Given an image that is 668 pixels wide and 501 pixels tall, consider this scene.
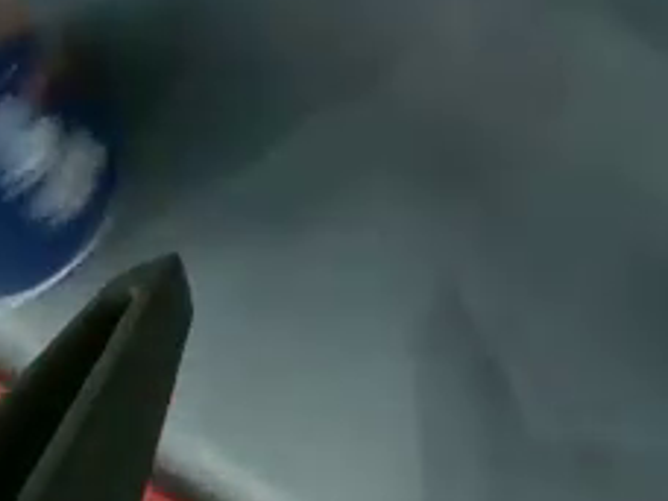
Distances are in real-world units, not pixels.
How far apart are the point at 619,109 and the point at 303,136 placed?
0.232ft

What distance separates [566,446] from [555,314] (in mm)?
28

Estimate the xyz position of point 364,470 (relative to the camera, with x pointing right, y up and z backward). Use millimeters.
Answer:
(6, -44, -192)

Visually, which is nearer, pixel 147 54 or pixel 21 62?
pixel 21 62

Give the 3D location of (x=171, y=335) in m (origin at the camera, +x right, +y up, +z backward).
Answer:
(-0.020, -0.011, -0.126)

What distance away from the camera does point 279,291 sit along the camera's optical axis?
0.208 metres

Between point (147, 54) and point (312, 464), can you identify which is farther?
point (147, 54)

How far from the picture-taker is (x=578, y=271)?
198 mm

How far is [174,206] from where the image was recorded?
22.0 cm

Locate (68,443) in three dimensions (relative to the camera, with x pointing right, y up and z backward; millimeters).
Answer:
(-24, -18, -93)

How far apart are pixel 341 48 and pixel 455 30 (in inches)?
1.04

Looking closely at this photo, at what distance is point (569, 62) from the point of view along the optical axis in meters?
0.215

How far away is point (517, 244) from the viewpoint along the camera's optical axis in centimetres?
20.3

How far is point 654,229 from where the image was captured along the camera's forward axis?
0.652 feet

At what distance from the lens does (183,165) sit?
0.223 m

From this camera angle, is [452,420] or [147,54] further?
[147,54]

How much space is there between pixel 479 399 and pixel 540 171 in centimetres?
5.3

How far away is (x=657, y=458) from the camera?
0.182m

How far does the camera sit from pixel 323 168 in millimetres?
216

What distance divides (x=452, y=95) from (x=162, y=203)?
69mm

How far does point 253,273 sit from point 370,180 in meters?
0.033
